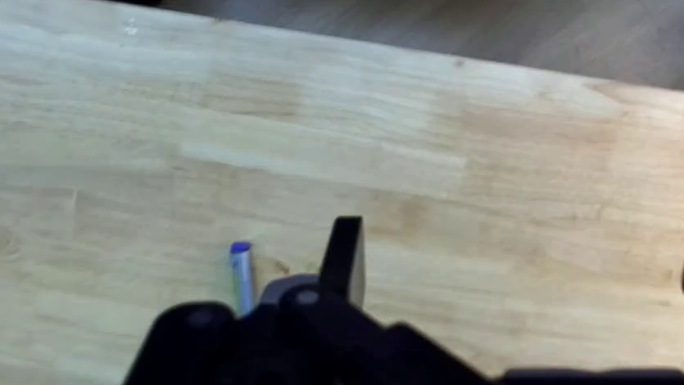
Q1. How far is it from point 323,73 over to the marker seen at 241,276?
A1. Roughly 214mm in a straight line.

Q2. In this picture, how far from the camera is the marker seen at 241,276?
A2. 609mm.

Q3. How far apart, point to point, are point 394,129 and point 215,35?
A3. They're about 194mm apart.

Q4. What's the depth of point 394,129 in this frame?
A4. Its depth is about 578mm.

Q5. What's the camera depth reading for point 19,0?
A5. It's about 622mm away.

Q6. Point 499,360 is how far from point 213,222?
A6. Just about 320mm.

